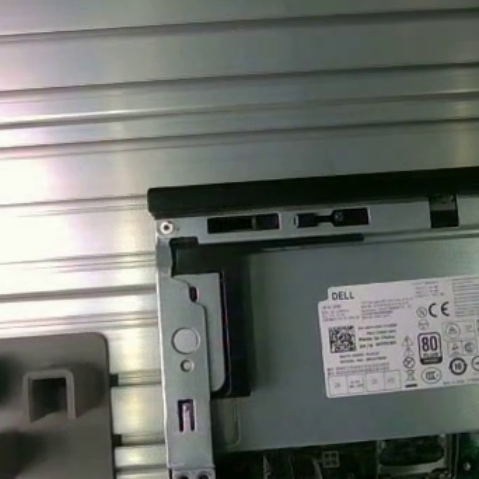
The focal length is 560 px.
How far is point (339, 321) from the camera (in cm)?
21.5
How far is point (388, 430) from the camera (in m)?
0.21
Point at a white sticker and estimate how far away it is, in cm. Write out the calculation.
Pixel: (423, 334)
Endpoints: (415, 280), (425, 388)
Span in pixels = sqrt((425 - 415)^2 + (388 - 280)^2) = 108 px
True span: about 4.2 cm
Depth = focal length * true span / span in pixels = 560 * 4.2 / 108 = 21.8 cm
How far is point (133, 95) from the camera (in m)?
0.38
